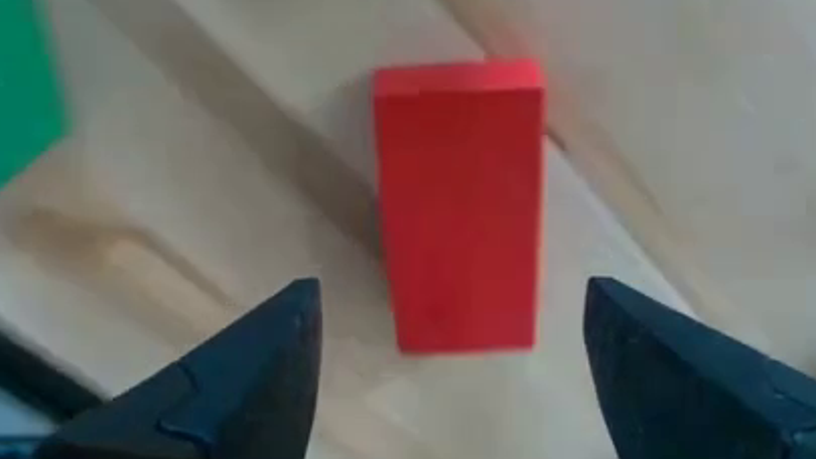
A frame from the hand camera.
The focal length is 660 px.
[request] The red wedge block seen at [460, 109] width? Reply in plain English.
[reply] The estimated width of the red wedge block seen at [460, 109] is 0.030 m.
[request] Camera distance of the red wedge block seen at [460, 109]? Reply in plain English.
[reply] The camera sees the red wedge block seen at [460, 109] at a depth of 0.115 m.
